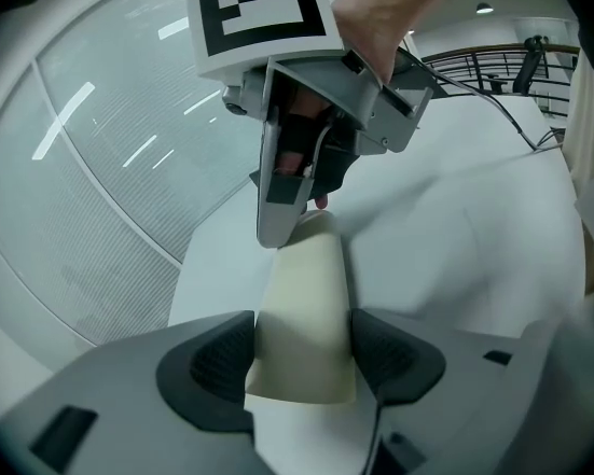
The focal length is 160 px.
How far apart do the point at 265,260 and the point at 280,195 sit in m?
0.15

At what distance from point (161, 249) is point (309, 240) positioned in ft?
3.17

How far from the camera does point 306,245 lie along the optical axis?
127mm

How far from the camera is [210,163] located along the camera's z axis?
29.36 inches

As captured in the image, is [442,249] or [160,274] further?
[160,274]

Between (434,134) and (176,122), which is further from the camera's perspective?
(176,122)

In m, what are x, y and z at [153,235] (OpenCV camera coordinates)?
(-0.754, -0.008, 0.710)

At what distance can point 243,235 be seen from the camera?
1.161 feet

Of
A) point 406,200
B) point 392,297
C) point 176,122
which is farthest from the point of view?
point 176,122

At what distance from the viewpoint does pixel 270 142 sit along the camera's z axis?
88 millimetres

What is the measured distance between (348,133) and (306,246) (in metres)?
0.10

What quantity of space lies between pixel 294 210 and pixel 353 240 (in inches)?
3.51

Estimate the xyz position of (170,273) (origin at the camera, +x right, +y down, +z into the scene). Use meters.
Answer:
(-0.729, 0.208, 0.811)

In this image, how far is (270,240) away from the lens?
14.0cm

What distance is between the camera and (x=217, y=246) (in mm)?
400

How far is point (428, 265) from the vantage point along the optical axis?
0.367ft

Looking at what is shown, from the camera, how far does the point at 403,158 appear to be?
23.0cm
